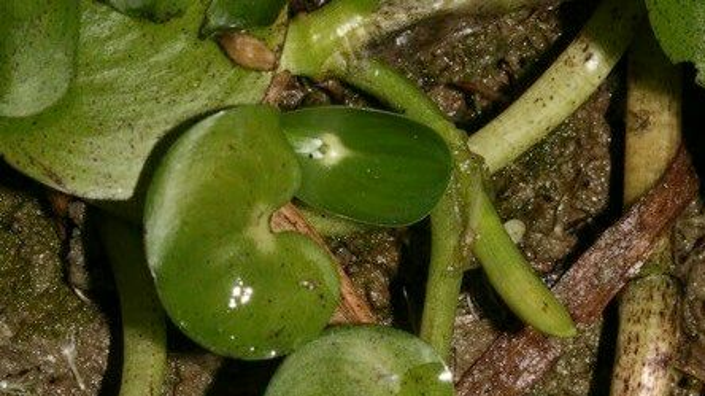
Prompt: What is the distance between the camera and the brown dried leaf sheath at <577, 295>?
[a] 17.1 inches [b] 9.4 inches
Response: b

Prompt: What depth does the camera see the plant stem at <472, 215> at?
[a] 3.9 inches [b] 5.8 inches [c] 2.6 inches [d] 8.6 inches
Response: d

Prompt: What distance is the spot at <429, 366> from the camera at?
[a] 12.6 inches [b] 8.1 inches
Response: b

